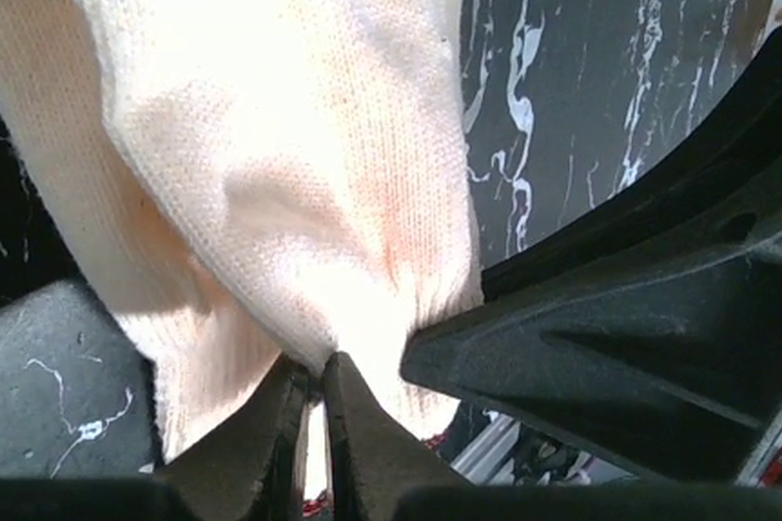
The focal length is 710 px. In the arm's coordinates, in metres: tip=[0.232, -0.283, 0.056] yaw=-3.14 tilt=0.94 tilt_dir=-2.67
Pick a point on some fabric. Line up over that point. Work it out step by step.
Fabric: pixel (205, 22)
Spot straight below the gripper: (232, 323)
Offset right in the image ≈ -0.007 m
Offset up in the image ≈ 0.067 m
Image right, in the arm's axes = (cos(yaw), sin(yaw)) = (cos(-3.14), sin(-3.14)) = (-1.000, -0.002)
Image up, in the arm's axes = (-sin(yaw), cos(yaw)) = (0.002, -1.000)
Move = offset right × image right + offset up × image up = -0.007 × (-1.000, -0.002) + 0.067 × (0.002, -1.000) = (0.007, -0.067) m
Target = tip + move = (0.232, -0.283) + (0.007, -0.067) = (0.239, -0.350) m
Length of the move = √(0.007² + (-0.067)²) = 0.067 m
Already lined up (within 0.02 m)? 0.067 ≥ 0.02, so no
